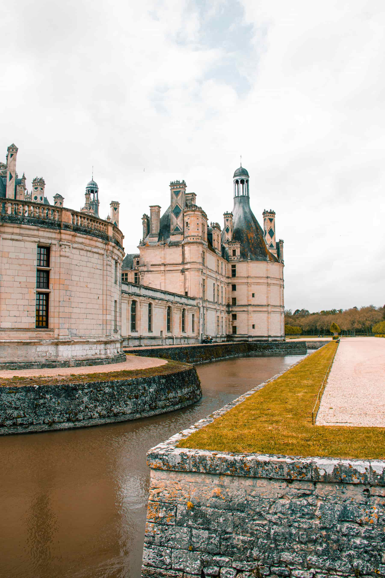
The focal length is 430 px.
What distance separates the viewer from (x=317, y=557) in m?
5.14

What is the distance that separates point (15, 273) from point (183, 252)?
114ft

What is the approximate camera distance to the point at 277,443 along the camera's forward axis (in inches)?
254

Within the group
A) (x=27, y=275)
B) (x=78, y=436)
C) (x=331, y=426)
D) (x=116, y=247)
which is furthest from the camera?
(x=116, y=247)

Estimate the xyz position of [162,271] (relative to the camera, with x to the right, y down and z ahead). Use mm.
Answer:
(-3585, -2105, 51094)

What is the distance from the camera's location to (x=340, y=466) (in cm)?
527

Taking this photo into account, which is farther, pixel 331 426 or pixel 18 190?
pixel 18 190

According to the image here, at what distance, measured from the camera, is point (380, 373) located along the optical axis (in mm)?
19250

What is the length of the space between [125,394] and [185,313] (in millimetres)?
31287

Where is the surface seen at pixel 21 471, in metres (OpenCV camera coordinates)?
(-3.78, 4.04, 9.47)

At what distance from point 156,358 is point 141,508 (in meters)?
16.2

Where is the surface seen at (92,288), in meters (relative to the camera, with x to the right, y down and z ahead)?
(-4.29, -0.04, 18.34)

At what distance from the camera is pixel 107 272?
19406 mm

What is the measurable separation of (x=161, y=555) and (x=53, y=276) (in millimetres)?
12989

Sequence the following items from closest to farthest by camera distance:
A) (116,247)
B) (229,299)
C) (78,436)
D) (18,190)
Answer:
1. (78,436)
2. (116,247)
3. (18,190)
4. (229,299)

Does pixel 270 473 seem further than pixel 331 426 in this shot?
No

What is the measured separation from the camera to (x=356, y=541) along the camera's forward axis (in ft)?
16.7

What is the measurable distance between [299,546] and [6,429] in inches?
365

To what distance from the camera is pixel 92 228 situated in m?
18.7

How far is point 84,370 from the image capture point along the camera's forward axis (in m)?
16.2

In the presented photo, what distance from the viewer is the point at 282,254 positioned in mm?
72625

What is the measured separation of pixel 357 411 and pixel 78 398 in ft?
25.9

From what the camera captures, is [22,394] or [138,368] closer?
[22,394]
